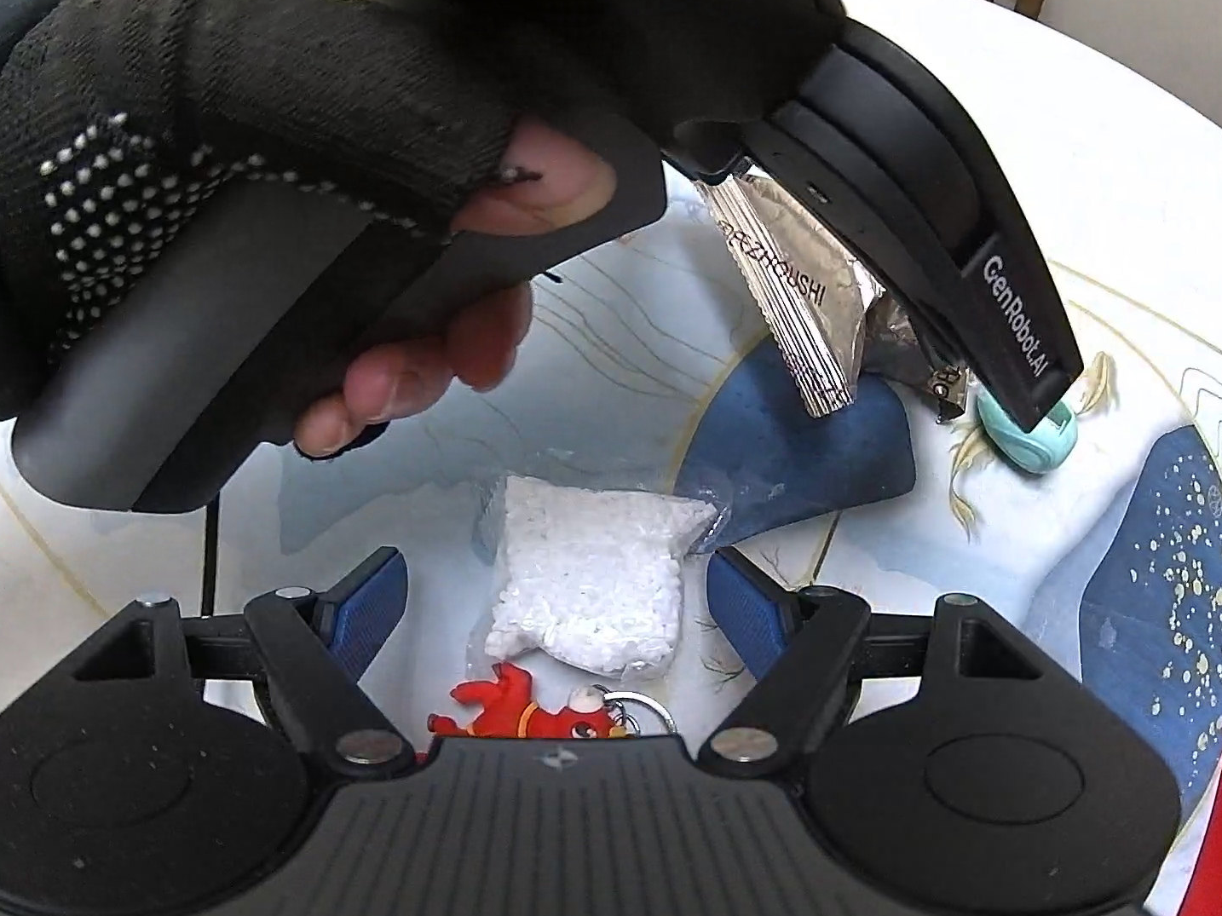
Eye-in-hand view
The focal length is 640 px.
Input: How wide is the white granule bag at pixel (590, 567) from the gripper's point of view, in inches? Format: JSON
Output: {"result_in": 2.0}
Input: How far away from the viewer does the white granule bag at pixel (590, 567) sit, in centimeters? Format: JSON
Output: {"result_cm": 16.4}
